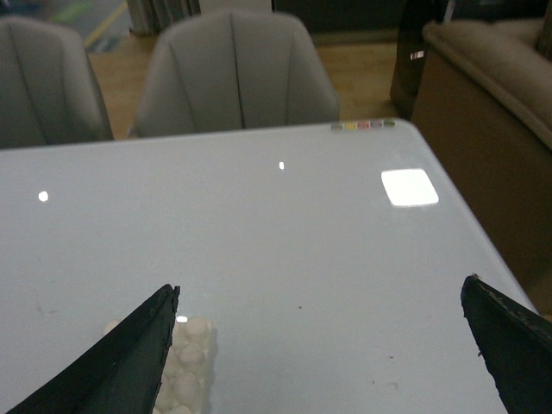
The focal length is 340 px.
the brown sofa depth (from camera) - 107.5cm
